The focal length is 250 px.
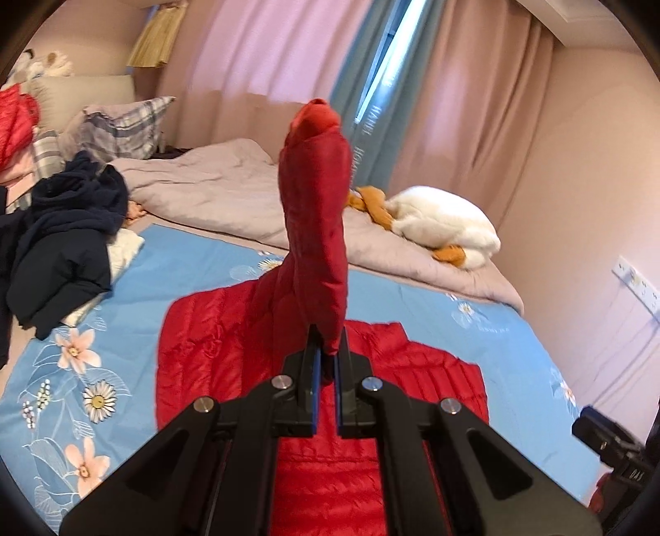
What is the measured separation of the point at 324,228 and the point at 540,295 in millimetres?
1458

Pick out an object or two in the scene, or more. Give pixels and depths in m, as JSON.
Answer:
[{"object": "curtains", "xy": [373, 89], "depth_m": 1.071}]

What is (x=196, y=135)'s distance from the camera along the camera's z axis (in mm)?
1119

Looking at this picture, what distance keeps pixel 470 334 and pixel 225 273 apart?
64.1 cm

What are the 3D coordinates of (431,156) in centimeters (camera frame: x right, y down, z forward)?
(56.8, -64.3, 124.8)

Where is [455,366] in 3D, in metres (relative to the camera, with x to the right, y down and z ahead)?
(0.230, 0.178, 0.403)

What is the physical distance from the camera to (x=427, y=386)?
36.5cm

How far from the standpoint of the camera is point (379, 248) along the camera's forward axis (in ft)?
2.415

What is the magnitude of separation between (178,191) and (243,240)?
0.872ft

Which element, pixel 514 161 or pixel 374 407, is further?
pixel 514 161

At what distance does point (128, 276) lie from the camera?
39.7 centimetres

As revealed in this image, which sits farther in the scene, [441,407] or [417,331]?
[417,331]

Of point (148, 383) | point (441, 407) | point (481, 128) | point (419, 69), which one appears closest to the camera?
point (441, 407)

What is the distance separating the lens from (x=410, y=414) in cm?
6.0

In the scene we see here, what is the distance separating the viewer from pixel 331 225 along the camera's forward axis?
8.4 cm

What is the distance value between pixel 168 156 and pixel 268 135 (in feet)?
1.812

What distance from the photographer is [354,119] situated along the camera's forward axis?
3.771ft

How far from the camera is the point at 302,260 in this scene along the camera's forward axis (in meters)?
0.090
